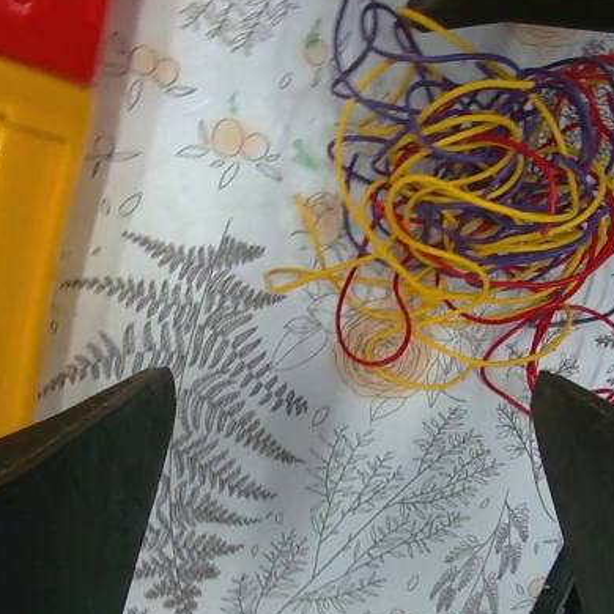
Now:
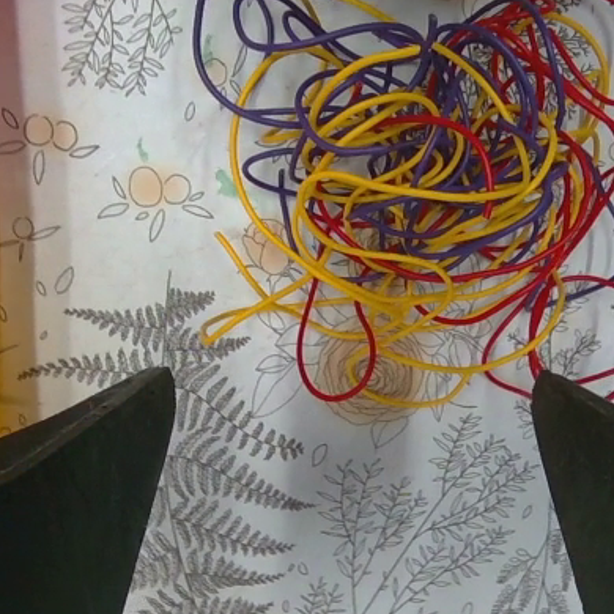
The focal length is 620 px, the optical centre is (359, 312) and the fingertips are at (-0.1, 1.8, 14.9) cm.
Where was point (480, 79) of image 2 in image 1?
[551, 119]
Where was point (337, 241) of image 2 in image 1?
[393, 228]
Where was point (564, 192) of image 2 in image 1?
[592, 232]
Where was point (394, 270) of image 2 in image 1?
[439, 264]
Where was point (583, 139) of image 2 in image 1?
out of view
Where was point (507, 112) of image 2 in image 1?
[566, 152]
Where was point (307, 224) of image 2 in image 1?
[372, 207]
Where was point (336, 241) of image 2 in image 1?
[391, 227]
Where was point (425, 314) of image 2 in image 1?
[453, 309]
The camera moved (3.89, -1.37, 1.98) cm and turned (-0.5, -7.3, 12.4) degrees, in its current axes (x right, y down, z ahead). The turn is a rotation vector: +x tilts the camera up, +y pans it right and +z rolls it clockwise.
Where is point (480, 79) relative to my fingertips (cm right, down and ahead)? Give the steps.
In image 1: (551, 119)
Lens distortion: small
With the camera's turn undone = (551, 119) rotated by (0.5, 7.3, -12.4) degrees = (592, 57)
Disparity in x = 592 - 480 = 112 px
Pixels from centre = 592 - 359 = 233 px
Depth = (focal length * move right - pixels from centre * move ahead) / disparity = (620 * 3.89 - 233 * 1.98) / 112 = (2411.8 - 461.34) / 112 = 1950.46 / 112 = 17.4 cm
Right of the camera = (x - centre x) * depth / focal length = (480 - 359) * 17.4 / 620 = 3.4 cm
Down from the camera = (y - centre y) * depth / focal length = (79 - 312) * 17.4 / 620 = -6.5 cm
Offset = (right, down, depth) - fingertips = (3.4, -6.5, 17.4) - (-0.1, 1.8, 14.9) = (3.5, -8.3, 2.5) cm
Is that point where the fingertips would close? no
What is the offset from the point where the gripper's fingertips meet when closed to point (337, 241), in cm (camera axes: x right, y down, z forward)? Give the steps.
In image 1: (393, 228)
Lens distortion: small
With the camera's turn undone = (393, 228) rotated by (0.5, 7.3, -12.4) degrees = (453, 207)
Disparity in x = 453 - 337 = 116 px
Pixels from centre = 453 - 359 = 94 px
Depth = (focal length * move right - pixels from centre * move ahead) / disparity = (620 * 3.89 - 94 * 1.98) / 116 = (2411.8 - 186.12) / 116 = 2225.68 / 116 = 19.2 cm
Right of the camera = (x - centre x) * depth / focal length = (337 - 359) * 19.2 / 620 = -0.7 cm
Down from the camera = (y - centre y) * depth / focal length = (241 - 312) * 19.2 / 620 = -2.2 cm
Offset = (right, down, depth) - fingertips = (-0.7, -2.2, 19.2) - (-0.1, 1.8, 14.9) = (-0.6, -4.0, 4.3) cm
Is that point where the fingertips would close? no
